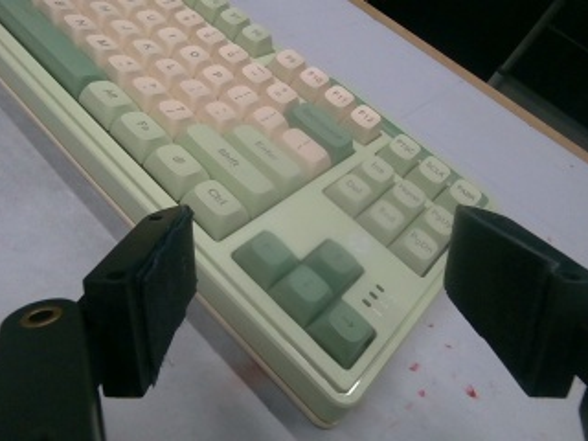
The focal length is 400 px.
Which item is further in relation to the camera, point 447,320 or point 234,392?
point 447,320

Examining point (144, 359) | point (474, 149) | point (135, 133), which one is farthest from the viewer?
point (474, 149)

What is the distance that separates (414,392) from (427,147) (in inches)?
5.12

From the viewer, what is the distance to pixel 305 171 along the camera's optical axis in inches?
7.25

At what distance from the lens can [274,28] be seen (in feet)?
1.119

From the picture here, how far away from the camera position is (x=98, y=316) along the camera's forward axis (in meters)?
0.067

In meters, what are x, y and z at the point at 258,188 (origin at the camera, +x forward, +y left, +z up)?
(0.163, 0.015, 0.013)

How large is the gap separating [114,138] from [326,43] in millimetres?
249

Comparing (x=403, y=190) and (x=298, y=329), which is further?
(x=403, y=190)

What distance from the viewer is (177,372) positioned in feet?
0.446

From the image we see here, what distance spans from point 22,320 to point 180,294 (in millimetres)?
31

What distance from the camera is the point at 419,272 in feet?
0.556

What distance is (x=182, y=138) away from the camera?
172 mm

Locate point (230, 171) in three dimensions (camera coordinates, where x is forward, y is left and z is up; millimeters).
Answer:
(165, 26, 20)

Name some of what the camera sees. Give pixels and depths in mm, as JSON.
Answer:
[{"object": "dark green arrow keys", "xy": [305, 280], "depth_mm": 143}]

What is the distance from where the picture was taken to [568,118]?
4.660 ft

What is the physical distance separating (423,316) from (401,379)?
37mm

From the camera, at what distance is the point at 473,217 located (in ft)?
0.294
